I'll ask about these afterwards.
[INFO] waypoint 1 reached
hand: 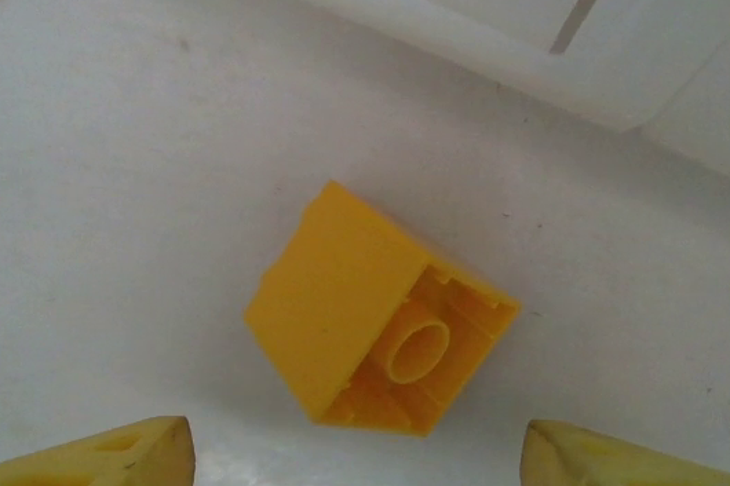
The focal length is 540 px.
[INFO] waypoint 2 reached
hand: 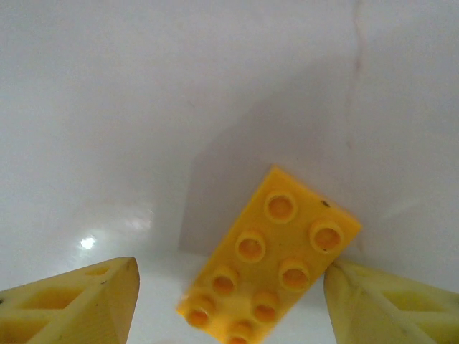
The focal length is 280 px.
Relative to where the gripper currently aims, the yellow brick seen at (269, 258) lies 12 millimeters right and 7 millimeters up.
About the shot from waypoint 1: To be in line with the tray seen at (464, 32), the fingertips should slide 14 millimeters right.
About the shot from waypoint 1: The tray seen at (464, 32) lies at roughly 72 millimeters from the camera.
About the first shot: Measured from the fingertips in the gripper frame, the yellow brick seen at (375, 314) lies 2 millimeters right, 28 millimeters up and 1 millimeter back.
